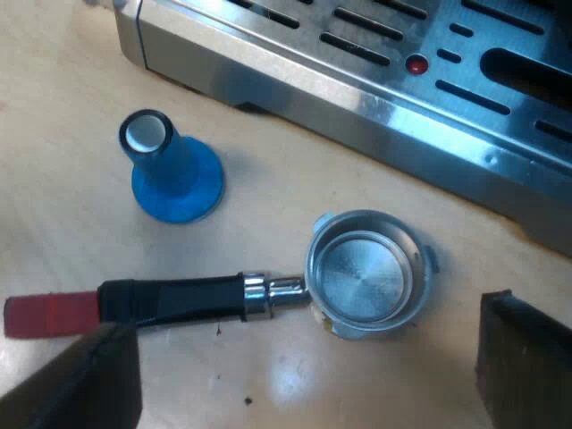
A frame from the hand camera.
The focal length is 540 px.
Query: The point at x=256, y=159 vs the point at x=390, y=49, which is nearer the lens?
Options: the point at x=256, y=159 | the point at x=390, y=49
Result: the point at x=390, y=49
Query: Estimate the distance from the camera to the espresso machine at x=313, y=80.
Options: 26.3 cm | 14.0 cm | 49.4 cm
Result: 26.3 cm
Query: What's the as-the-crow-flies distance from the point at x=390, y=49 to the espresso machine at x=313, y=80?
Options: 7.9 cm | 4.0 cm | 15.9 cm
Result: 4.0 cm
